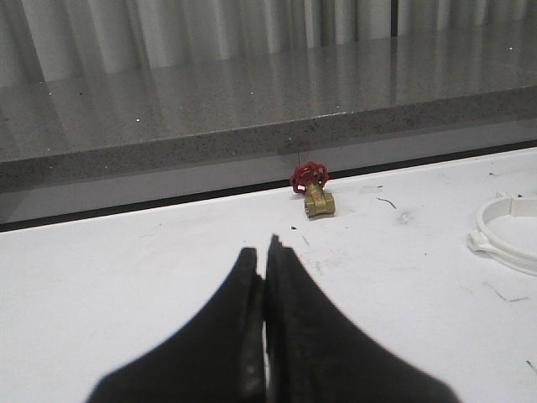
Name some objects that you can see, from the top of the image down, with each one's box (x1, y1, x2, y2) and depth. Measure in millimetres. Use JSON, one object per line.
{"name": "brass valve", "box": [290, 161, 335, 217], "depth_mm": 538}
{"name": "white plastic ring", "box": [468, 192, 537, 275], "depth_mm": 405}

